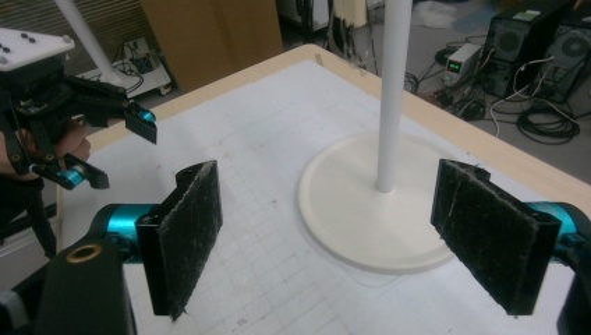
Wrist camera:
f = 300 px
What's the range from the camera to pixel (435, 103) in m?
Answer: 1.45 m.
Pick the farther one: pixel (282, 309) or pixel (258, 197).
Answer: Pixel (258, 197).
How far does pixel (134, 268) lie from the point of view of this shot in m?
Answer: 0.35 m.
Find the distance between pixel (131, 63) and the camera. Measure in m.
Answer: 2.02 m.
